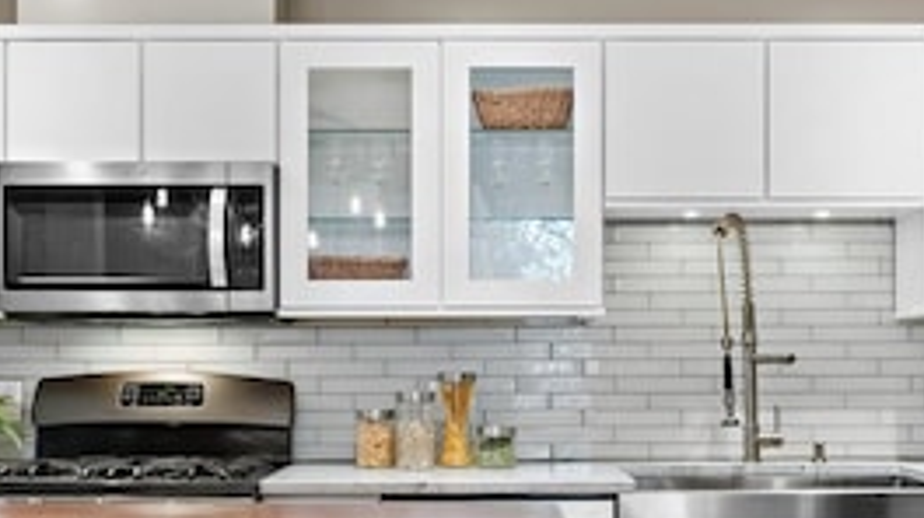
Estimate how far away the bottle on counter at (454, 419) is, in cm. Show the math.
Edge pixels: (457, 372), (457, 468)
True size ≈ 28.3 cm
Apparent size = 468 − 372 = 96 px
Focal length ≈ 1400 px
Depth = focal length × true size ÷ apparent size = 1400 × 28.3 ÷ 96 = 412.7 cm
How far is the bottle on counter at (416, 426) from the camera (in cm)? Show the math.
Edge pixels: (416, 390), (417, 471)
True size ≈ 23.5 cm
Apparent size = √((417 − 416)² + (471 − 390)²) = 81 px
Depth = focal length × true size ÷ apparent size = 1400 × 23.5 ÷ 81 = 406.2 cm
